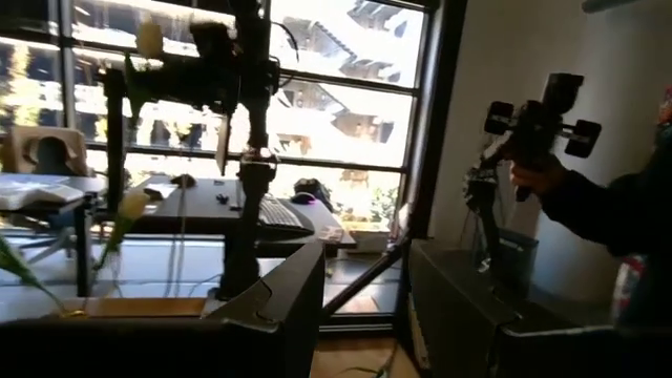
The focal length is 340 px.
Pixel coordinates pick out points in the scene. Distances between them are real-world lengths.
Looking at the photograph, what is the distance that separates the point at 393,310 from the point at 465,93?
120.41 inches

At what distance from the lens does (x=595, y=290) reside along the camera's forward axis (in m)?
2.94

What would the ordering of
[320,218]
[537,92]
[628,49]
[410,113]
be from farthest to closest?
[410,113] > [537,92] > [628,49] > [320,218]

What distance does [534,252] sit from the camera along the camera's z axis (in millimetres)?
2919

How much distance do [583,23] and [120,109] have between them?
3.62 m

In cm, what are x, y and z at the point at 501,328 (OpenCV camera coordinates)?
(2.7, 2.2, 5.6)

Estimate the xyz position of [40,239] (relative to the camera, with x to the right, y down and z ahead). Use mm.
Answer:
(-2320, 365, 2610)

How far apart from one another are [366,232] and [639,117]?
2487 mm

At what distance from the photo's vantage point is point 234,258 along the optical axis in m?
0.71

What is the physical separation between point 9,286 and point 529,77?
4494 millimetres

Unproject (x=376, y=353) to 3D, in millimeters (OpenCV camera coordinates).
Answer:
(79, 340, 717)

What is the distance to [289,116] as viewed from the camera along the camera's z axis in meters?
3.42

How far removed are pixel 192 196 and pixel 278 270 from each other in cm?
120.7

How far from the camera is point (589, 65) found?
2.88m

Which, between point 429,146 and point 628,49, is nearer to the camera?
point 429,146

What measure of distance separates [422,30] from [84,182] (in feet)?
10.45

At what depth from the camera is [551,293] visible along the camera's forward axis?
319.1cm

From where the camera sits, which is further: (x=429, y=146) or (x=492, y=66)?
(x=492, y=66)

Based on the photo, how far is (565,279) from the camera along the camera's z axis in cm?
308.5

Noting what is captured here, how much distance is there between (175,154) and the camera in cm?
291.0

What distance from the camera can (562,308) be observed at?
9.768 feet

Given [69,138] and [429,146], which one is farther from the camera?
[69,138]

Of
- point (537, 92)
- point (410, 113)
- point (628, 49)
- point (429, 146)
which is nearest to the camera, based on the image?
point (429, 146)
